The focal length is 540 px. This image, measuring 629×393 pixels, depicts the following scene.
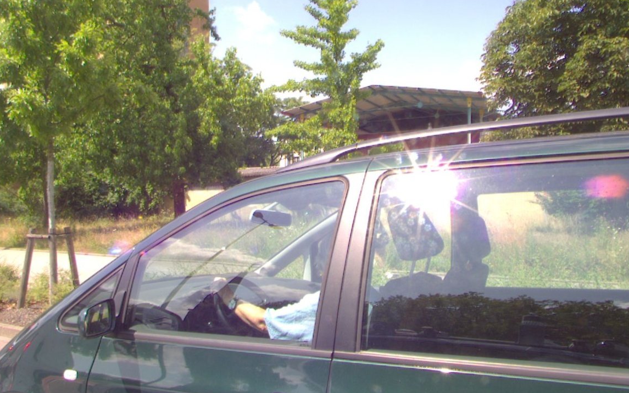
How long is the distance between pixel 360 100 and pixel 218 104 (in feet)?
14.9

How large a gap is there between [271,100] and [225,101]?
212 cm

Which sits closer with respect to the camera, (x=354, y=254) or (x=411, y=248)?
(x=411, y=248)

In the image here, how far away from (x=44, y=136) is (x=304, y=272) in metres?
5.49

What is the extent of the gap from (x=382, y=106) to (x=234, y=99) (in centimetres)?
3461

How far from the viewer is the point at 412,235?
1.73 metres

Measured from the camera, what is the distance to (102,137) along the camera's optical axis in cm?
2042

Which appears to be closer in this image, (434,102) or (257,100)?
(257,100)

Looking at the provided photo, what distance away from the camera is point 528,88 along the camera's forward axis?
635 inches

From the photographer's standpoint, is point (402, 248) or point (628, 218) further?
point (402, 248)

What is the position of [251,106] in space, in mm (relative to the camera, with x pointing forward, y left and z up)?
(17584, 2080, 2812)

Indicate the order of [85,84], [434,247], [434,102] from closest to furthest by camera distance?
[434,247], [85,84], [434,102]

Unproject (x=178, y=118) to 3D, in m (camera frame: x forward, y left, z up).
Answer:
(19.23, 4.88, 2.69)

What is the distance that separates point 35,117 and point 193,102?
15.2m

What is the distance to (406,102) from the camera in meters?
49.3

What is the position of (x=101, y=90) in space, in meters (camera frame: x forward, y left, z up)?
(8.01, 3.20, 1.54)

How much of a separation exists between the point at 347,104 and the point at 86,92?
1001cm

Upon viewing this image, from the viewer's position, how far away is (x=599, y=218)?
1307 millimetres

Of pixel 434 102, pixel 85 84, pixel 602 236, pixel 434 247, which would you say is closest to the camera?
pixel 602 236

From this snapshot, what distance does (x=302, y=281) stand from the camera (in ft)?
11.3

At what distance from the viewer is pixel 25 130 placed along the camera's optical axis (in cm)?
729

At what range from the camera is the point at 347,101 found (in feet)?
54.9

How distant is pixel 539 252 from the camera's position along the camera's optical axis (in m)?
1.50
